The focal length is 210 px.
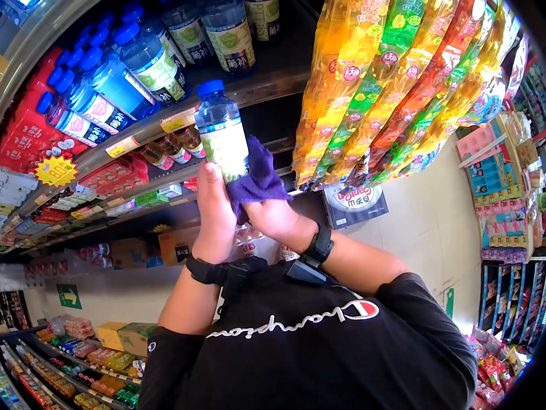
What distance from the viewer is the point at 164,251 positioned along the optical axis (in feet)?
3.520

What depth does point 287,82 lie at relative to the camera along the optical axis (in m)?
0.354

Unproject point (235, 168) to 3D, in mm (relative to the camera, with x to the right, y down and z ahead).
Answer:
(-54, -52, 295)

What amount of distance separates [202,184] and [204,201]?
26mm

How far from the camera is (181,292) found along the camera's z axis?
11.44 inches

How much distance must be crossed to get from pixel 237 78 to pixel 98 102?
0.255 meters

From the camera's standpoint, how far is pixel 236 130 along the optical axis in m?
0.281

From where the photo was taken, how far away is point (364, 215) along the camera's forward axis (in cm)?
114.2

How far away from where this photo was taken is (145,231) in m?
1.196

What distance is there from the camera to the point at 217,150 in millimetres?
275

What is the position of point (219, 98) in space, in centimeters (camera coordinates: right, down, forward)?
(-7.3, -15.1, 26.3)

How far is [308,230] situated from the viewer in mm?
317

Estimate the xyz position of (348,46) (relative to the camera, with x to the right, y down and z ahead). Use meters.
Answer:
(0.069, -0.133, 0.133)

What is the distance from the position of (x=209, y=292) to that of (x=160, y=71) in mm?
356

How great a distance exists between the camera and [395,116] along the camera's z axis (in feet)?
0.968

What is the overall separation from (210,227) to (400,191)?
1.182 meters

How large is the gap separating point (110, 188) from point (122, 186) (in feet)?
0.177

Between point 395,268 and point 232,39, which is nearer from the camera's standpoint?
point 232,39

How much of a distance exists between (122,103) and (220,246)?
1.038ft
